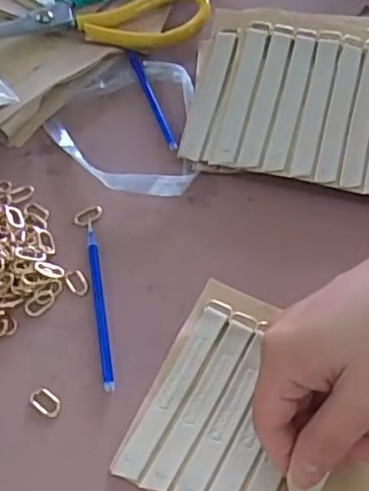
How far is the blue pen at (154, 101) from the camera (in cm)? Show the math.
Edges: (131, 51), (173, 151)
True size across the view ≈ 7.5 cm
Size in the image = √((173 - 131)² + (151 - 51)²) = 108 px
Focal length ≈ 610 px
Depth = focal length × true size / size in the image = 610 × 7.5 / 108 = 42.4 cm
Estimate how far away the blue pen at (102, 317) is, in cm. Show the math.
Edges: (89, 225), (110, 391)
True size across the view ≈ 9.5 cm
Size in the image = √((110 - 89)² + (391 - 225)²) = 167 px
Depth = focal length × true size / size in the image = 610 × 9.5 / 167 = 34.7 cm
